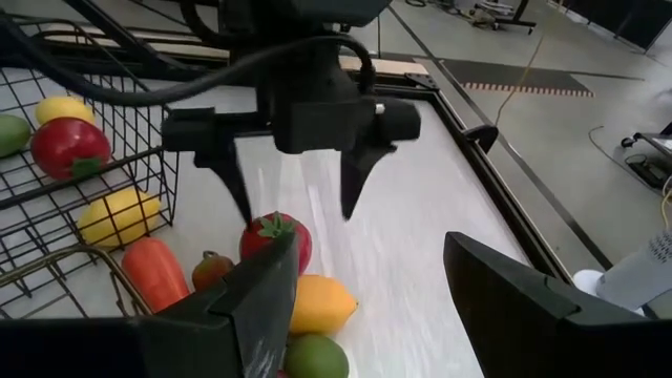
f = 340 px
The lateral correction needed for the red toy tomato at column 68, row 145 is to the left.
The axial distance from the jaws to the red toy tomato at column 68, row 145 is 9.8 inches.
